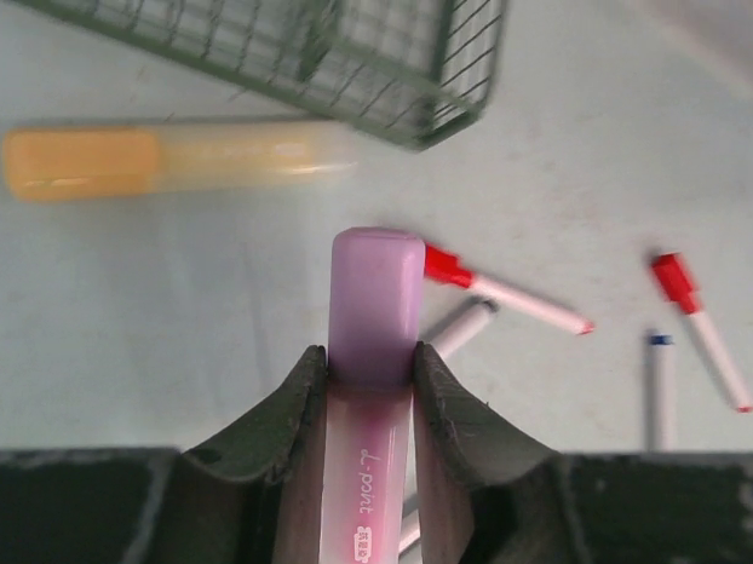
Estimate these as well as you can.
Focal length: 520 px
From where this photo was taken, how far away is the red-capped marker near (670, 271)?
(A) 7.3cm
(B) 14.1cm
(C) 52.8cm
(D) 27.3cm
D
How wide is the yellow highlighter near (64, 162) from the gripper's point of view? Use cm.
2.3cm
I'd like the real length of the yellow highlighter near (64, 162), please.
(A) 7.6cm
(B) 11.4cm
B
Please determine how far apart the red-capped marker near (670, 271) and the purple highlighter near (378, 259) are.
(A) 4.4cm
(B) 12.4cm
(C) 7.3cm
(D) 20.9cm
D
